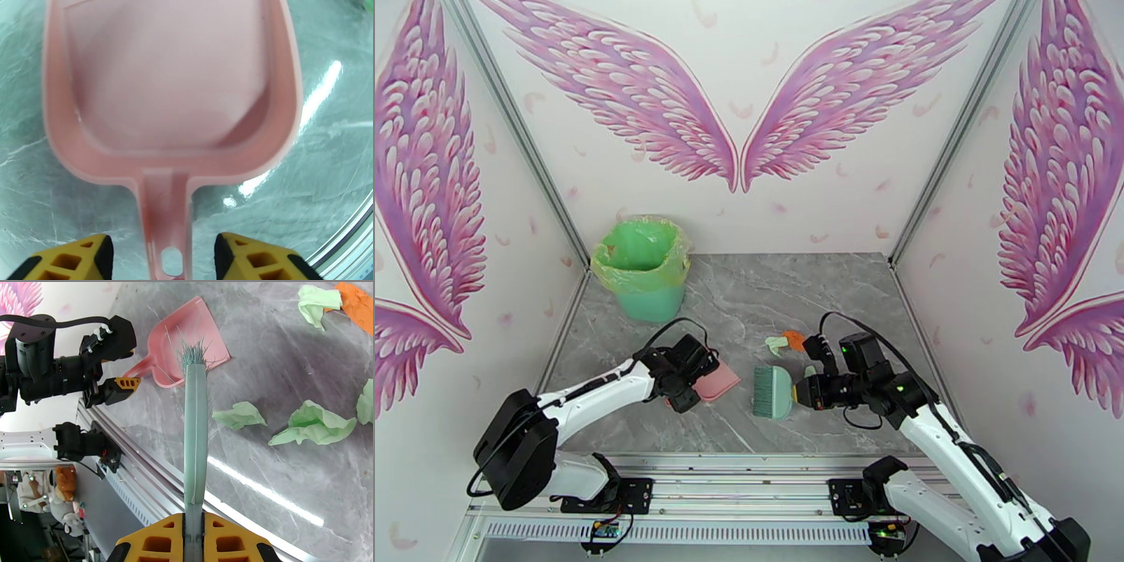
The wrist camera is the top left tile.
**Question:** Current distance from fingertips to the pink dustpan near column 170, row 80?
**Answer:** About 8.5 centimeters

